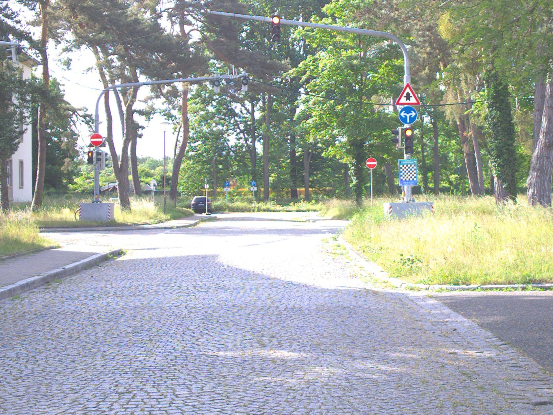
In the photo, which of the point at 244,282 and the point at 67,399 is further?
the point at 244,282

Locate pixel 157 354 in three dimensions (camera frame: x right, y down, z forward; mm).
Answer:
(-1089, 1344, 10887)

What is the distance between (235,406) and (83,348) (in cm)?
356

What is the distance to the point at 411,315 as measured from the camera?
580 inches

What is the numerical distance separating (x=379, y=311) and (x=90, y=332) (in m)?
4.01

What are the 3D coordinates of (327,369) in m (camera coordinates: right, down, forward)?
(0.44, 1.38, 10.16)

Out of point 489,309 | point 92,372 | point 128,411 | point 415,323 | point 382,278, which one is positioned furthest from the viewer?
point 382,278

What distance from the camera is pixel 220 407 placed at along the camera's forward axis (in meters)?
8.38

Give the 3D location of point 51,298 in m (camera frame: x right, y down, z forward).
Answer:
(-3.31, 1.33, 17.46)

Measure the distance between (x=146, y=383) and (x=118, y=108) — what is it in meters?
53.6

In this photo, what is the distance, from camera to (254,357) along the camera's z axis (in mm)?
10827

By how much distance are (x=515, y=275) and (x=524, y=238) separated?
3.85m

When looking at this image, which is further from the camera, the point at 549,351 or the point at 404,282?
the point at 404,282

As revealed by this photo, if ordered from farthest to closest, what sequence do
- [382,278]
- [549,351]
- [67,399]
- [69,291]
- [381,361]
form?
[382,278]
[69,291]
[549,351]
[381,361]
[67,399]

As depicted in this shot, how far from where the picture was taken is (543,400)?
29.4ft

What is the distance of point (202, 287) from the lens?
18455 millimetres

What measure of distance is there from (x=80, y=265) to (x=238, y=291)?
7.05 metres

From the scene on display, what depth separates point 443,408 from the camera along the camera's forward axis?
8468 mm

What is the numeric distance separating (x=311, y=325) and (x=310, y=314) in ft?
3.39

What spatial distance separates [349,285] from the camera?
19285 millimetres

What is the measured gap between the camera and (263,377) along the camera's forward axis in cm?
966

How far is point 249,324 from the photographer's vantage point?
13.3m

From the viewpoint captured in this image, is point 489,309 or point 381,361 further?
point 489,309
